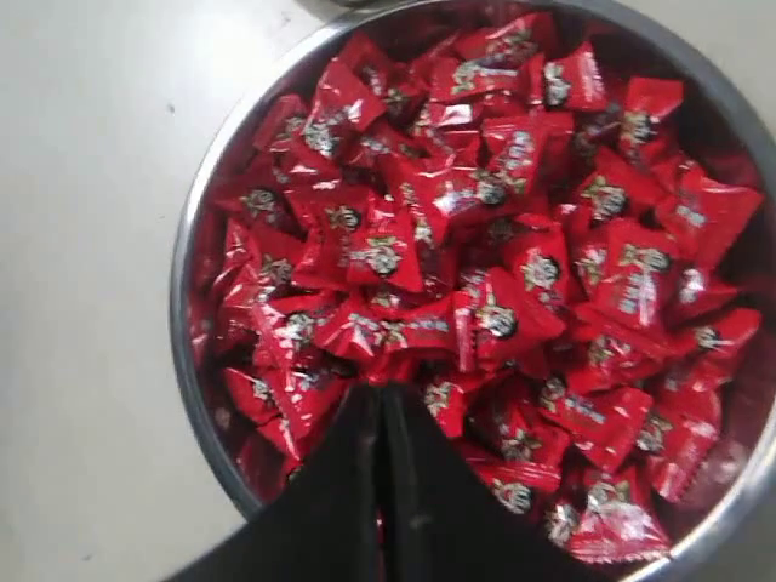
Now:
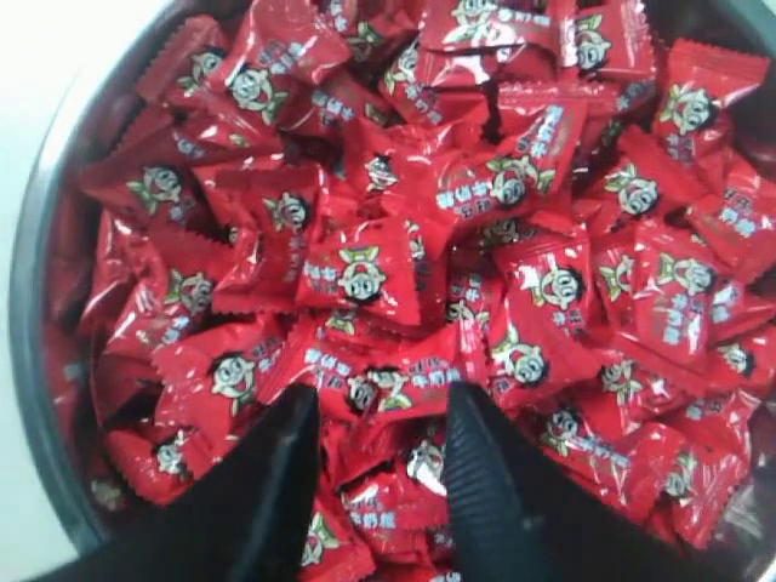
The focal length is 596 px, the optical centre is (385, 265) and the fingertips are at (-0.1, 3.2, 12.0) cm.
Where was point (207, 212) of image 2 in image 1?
[294, 222]
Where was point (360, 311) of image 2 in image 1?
[384, 282]
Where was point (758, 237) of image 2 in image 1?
[708, 227]
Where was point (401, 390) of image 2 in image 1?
[399, 330]
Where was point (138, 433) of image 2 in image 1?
[242, 370]
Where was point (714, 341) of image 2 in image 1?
[681, 319]
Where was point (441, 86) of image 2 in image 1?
[447, 126]
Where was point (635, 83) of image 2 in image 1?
[600, 113]
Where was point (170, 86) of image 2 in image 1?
[272, 139]
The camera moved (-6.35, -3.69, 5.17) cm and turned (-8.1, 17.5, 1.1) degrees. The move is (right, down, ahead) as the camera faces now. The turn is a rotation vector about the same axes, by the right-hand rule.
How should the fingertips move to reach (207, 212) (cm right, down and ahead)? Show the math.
Match in image 1: (294, 222)
Lens distortion: small
With the camera's turn undone = (294, 222) rotated by (8.1, -17.5, -1.1) degrees = (85, 130)
Shift in x = 85 - 207 = -122 px
Pixels from centre = 85 - 385 = -300 px
Depth = (focal length * move right - pixels from centre * move ahead) / shift = (596 * (-6.35) - (-300) * 5.17) / (-122) = (-3784.6 - (-1551)) / (-122) = -2233.6 / (-122) = 18.3 cm
Right of the camera = (x - centre x) * depth / focal length = (207 - 385) * 18.3 / 596 = -5.5 cm
Down from the camera = (y - centre y) * depth / focal length = (212 - 265) * 18.3 / 596 = -1.6 cm
Offset = (right, down, depth) - fingertips = (-5.5, -1.6, 18.3) - (-0.1, 3.2, 12.0) = (-5.4, -4.8, 6.3) cm
Between the fingers? no
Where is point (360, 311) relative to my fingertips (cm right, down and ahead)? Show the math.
Match in image 1: (384, 282)
Lens distortion: small
With the camera's turn undone = (384, 282) rotated by (8.1, -17.5, -1.1) degrees = (195, 197)
Shift in x = 195 - 360 = -165 px
Pixels from centre = 195 - 385 = -190 px
Depth = (focal length * move right - pixels from centre * move ahead) / shift = (596 * (-6.35) - (-190) * 5.17) / (-165) = (-3784.6 - (-982.3)) / (-165) = -2802.3 / (-165) = 17.0 cm
Right of the camera = (x - centre x) * depth / focal length = (360 - 385) * 17.0 / 596 = -0.7 cm
Down from the camera = (y - centre y) * depth / focal length = (311 - 265) * 17.0 / 596 = 1.3 cm
Offset = (right, down, depth) - fingertips = (-0.7, 1.3, 17.0) - (-0.1, 3.2, 12.0) = (-0.6, -1.9, 5.0) cm
Between the fingers? no
